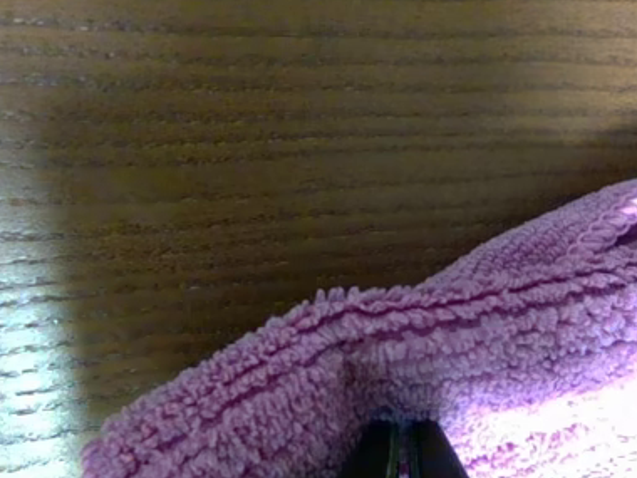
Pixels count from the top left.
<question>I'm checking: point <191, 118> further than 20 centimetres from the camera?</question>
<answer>No.</answer>
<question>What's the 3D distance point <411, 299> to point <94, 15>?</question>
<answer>6.3 centimetres.</answer>
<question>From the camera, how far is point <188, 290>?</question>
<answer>9.4 centimetres.</answer>
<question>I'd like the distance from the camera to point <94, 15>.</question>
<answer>8.3 centimetres.</answer>
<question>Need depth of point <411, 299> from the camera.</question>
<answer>8.9 centimetres.</answer>
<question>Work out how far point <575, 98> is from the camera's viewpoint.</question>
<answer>9.8 centimetres.</answer>
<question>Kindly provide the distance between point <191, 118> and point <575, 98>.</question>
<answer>6.9 centimetres.</answer>
